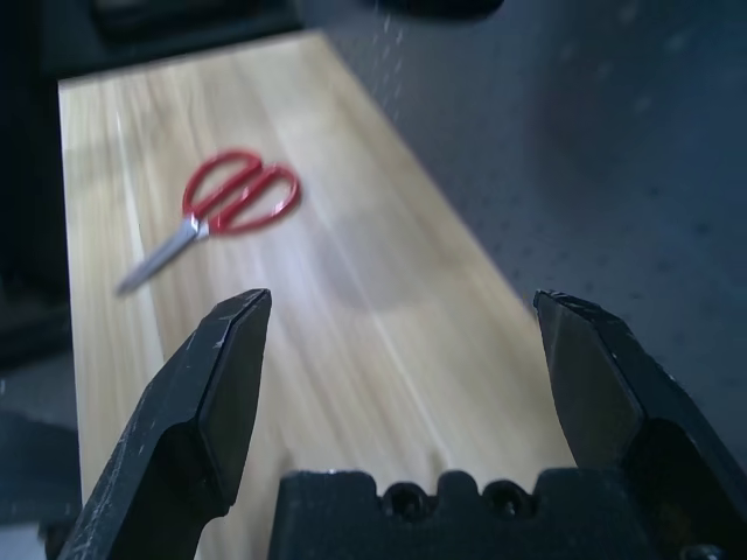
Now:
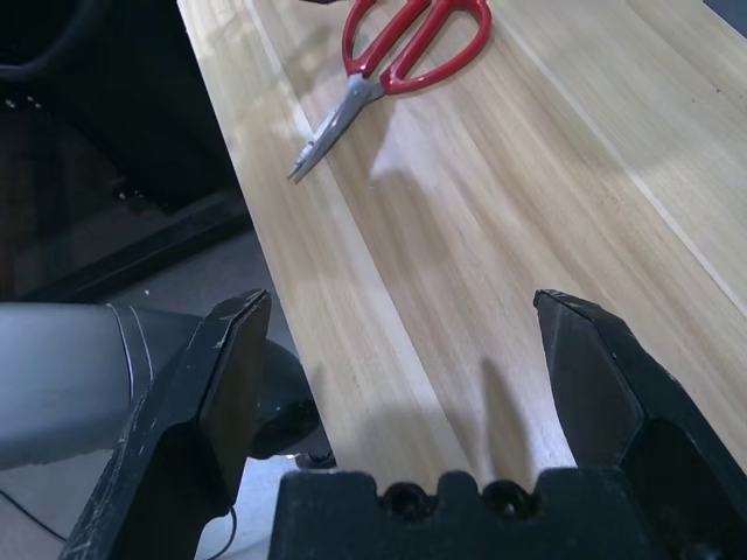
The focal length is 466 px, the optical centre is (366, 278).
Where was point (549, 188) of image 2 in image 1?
[314, 321]
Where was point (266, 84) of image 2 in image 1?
[115, 216]
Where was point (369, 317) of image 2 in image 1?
hidden
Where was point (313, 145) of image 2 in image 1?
[139, 270]
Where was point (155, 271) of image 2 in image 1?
[18, 364]
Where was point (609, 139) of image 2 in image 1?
[365, 288]
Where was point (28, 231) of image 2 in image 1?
out of view
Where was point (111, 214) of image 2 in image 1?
out of view
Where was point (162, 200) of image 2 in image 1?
[42, 292]
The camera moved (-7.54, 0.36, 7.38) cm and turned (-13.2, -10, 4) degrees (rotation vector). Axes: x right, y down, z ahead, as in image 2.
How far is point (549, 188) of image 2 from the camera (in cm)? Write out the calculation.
Match in image 1: (314, 321)
Lens distortion: small
Without the rotation = (314, 321) rotated by (13.2, 10, -4) degrees = (395, 214)
Shift in x = 395 − 549 = -154 px
Pixels from centre = 395 − 366 = 29 px
Depth = (focal length × move right − pixels from centre × move ahead) / shift = (466 × (-7.54) − 29 × 7.38) / (-154) = (-3513.64 − 214.02) / (-154) = -3727.66 / (-154) = 24.2 cm
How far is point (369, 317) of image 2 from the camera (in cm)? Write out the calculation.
Match in image 1: hidden, so can't triangulate
Estimated depth ≈ 23.0 cm
